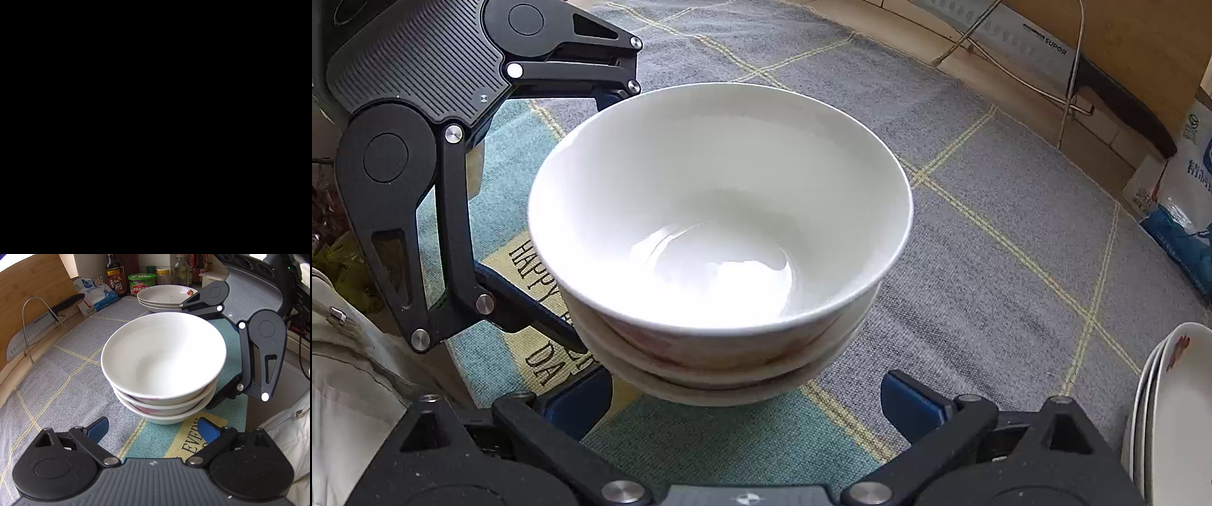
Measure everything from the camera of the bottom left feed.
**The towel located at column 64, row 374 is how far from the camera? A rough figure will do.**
0.23 metres.

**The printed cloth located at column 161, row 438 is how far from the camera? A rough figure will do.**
0.16 metres.

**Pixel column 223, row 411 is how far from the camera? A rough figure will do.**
0.18 metres.

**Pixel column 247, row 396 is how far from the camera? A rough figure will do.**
0.18 metres.

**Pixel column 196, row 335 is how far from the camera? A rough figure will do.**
0.15 metres.

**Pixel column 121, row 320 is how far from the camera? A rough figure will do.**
0.34 metres.

